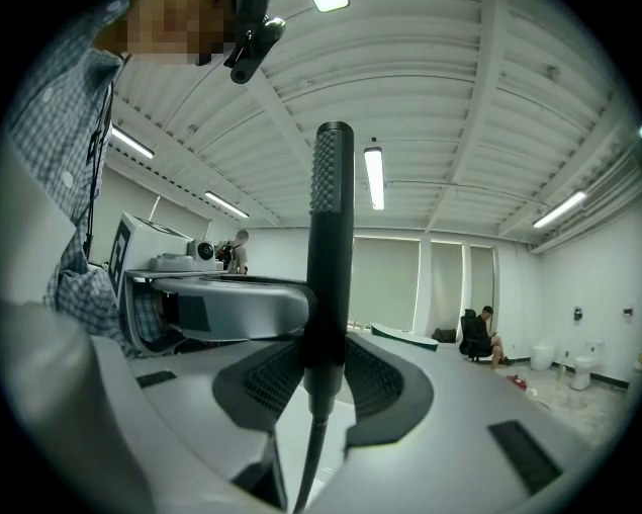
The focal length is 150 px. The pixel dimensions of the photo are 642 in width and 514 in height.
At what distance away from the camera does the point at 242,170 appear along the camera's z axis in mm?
2403

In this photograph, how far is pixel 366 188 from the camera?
2452mm

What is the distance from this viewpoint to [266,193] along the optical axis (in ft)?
10.27

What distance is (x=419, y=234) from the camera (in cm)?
315.3

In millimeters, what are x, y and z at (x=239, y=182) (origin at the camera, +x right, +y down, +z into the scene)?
(-1715, -1554, 2774)

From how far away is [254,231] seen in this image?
4.87 meters

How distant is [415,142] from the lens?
138.4 centimetres

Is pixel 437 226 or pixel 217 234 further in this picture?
pixel 217 234

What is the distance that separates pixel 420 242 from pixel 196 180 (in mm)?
5372

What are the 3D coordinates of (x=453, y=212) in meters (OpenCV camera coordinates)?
(2.653, -0.880, 2.407)

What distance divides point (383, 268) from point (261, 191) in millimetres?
3225

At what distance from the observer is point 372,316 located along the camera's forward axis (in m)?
3.15

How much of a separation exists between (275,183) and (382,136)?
2.07m

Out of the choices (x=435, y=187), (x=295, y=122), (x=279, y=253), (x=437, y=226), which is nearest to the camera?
(x=295, y=122)

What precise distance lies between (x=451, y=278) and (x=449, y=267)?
25.0 centimetres

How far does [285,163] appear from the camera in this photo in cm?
218.2

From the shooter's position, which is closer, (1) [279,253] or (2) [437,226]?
(2) [437,226]

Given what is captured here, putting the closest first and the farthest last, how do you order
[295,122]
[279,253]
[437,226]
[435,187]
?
[295,122] → [435,187] → [437,226] → [279,253]

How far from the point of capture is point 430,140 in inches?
50.52

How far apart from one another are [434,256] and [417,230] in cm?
72.1

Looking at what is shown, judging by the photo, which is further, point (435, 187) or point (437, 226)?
point (437, 226)

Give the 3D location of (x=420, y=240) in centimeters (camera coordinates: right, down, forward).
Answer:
(227.9, -38.2, 312.5)

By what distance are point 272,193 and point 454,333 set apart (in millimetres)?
4948
